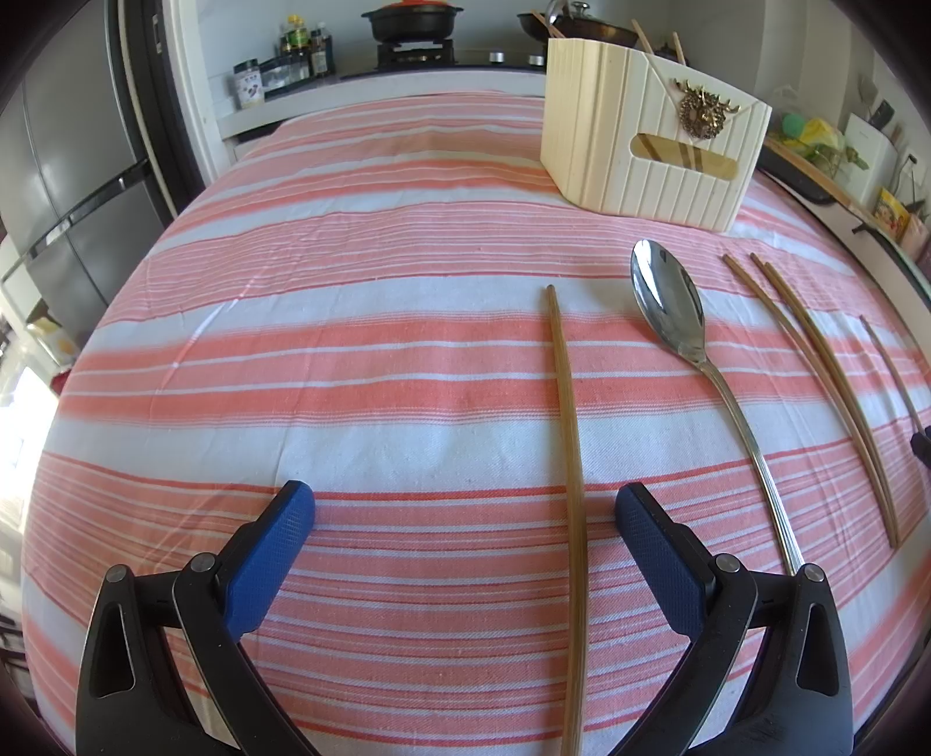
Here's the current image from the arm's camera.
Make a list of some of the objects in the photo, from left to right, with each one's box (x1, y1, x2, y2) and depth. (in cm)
1. striped tablecloth: [24, 93, 931, 754], 15.8 cm
2. white knife block: [541, 38, 771, 231], 15.3 cm
3. wooden chopstick: [546, 285, 588, 756], 9.7 cm
4. silver metal spoon: [631, 239, 804, 575], 14.6 cm

